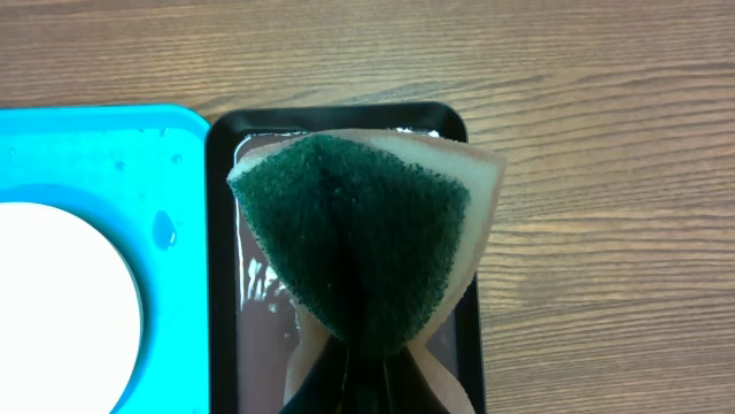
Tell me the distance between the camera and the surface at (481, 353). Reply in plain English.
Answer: Roughly 253 mm.
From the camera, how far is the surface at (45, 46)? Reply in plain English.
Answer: 307 mm.
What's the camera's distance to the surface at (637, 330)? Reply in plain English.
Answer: Looks like 294 mm.
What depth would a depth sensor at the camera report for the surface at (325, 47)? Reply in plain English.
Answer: Approximately 311 mm.
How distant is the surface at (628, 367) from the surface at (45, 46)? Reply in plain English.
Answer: ~542 mm
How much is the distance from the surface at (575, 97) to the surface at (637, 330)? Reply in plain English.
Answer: 195 mm
